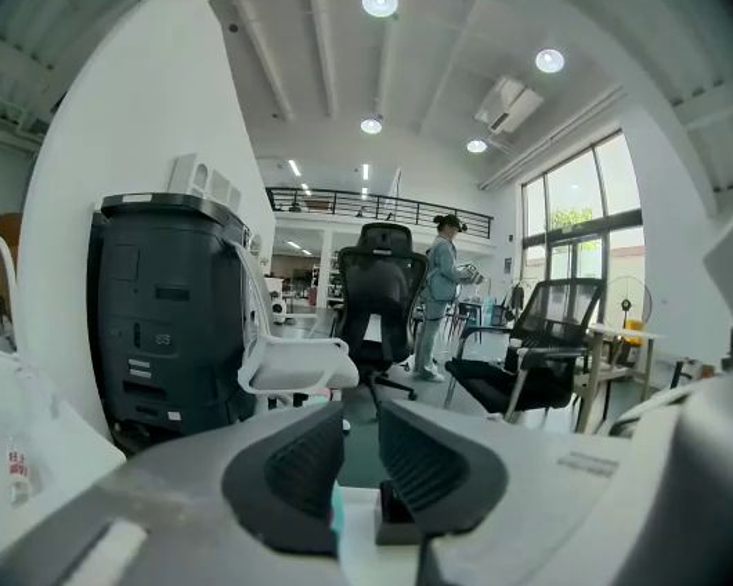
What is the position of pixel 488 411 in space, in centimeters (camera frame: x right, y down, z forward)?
(46.3, 44.1, 66.5)

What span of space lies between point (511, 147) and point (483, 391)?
5915mm

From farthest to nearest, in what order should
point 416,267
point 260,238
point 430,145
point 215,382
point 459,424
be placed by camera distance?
point 430,145, point 260,238, point 416,267, point 215,382, point 459,424

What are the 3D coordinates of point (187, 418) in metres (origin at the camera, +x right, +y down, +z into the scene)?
(-0.630, 0.449, 0.526)

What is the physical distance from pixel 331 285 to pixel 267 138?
4.650 m

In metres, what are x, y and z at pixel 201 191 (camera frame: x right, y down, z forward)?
(-1.592, -1.000, 1.568)

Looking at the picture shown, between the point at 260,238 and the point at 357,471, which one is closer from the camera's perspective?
the point at 357,471

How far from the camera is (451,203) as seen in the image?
17.301ft

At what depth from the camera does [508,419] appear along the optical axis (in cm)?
63.8

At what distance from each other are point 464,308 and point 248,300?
4190 mm

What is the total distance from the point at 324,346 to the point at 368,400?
2.540 ft

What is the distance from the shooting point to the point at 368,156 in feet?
16.564

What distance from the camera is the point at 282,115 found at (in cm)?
442.7

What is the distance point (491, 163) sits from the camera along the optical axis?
4.889 meters

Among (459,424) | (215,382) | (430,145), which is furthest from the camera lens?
(430,145)

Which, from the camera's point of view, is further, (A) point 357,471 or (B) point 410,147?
(B) point 410,147

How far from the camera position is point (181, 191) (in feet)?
4.502

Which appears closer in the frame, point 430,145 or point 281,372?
point 281,372

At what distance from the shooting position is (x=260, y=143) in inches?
188.75

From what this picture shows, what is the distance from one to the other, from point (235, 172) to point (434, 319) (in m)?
3.018

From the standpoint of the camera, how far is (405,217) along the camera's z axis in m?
5.329

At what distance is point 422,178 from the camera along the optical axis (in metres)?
5.167

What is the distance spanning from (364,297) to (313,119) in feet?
20.117
